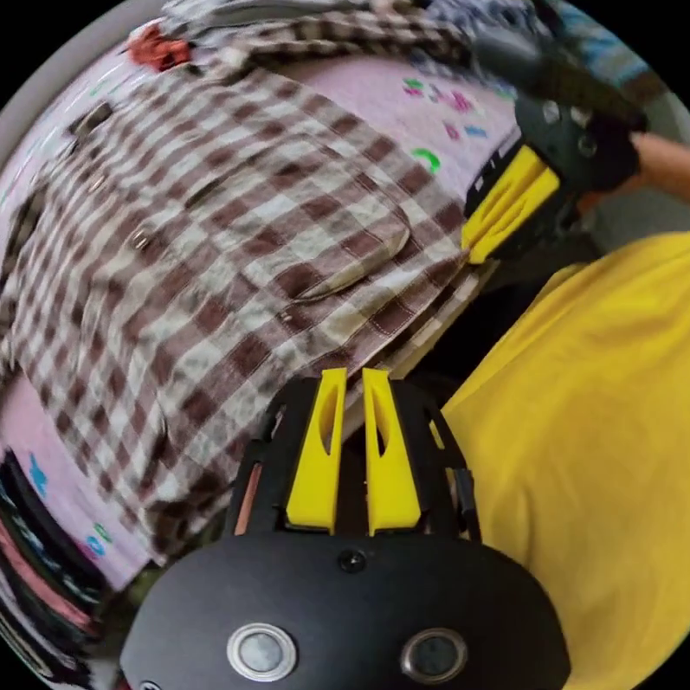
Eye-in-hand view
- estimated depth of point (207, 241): 25.0 centimetres
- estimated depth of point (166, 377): 22.3 centimetres
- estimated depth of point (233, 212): 25.6 centimetres
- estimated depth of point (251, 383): 23.4 centimetres
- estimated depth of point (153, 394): 22.4 centimetres
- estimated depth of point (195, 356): 22.8 centimetres
